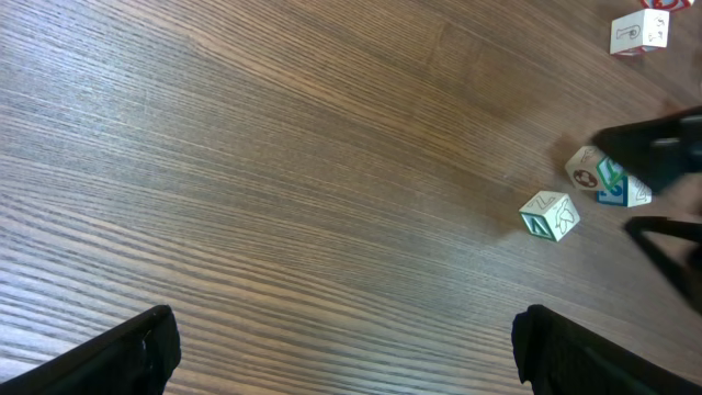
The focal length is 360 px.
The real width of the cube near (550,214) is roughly 4 cm.
